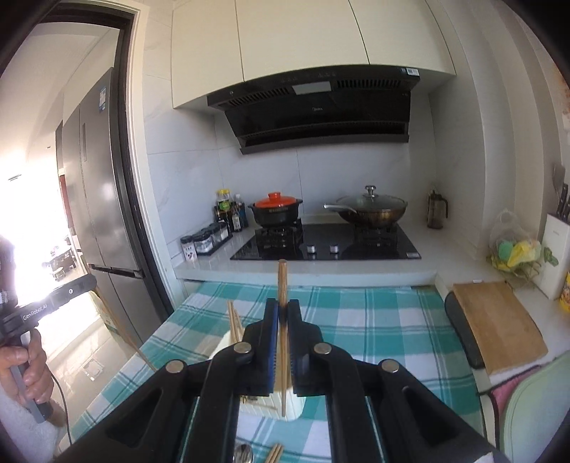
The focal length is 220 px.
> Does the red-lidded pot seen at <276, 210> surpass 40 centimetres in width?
no
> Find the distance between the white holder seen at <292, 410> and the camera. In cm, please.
about 29.4 centimetres
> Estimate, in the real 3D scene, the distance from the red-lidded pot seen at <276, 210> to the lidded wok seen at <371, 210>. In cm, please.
about 38.4 centimetres
